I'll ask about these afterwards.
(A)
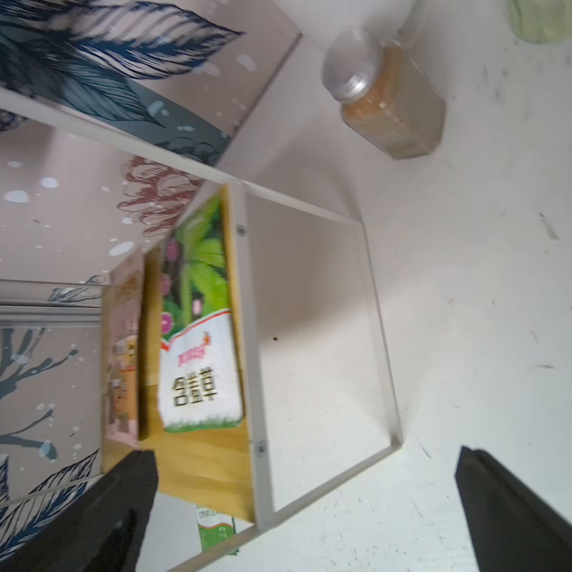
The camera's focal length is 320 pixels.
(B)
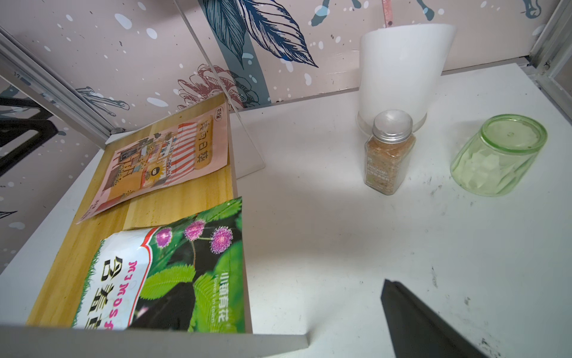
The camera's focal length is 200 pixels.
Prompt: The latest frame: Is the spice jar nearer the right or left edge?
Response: right

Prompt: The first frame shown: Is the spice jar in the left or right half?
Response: right

